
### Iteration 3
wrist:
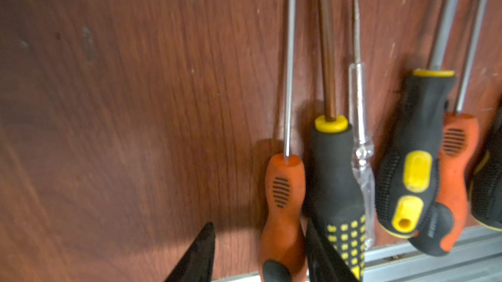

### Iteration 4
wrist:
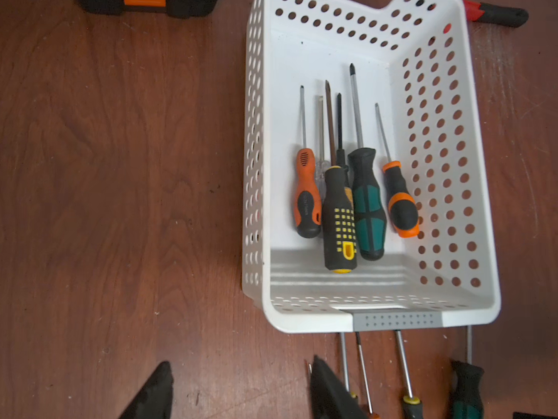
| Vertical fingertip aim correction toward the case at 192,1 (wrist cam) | up |
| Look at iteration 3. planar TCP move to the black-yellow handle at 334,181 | 3.4 centimetres to the right, then 2.7 centimetres up |
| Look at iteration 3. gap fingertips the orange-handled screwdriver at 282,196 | 2.2 centimetres |
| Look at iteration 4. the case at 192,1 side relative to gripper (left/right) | left |
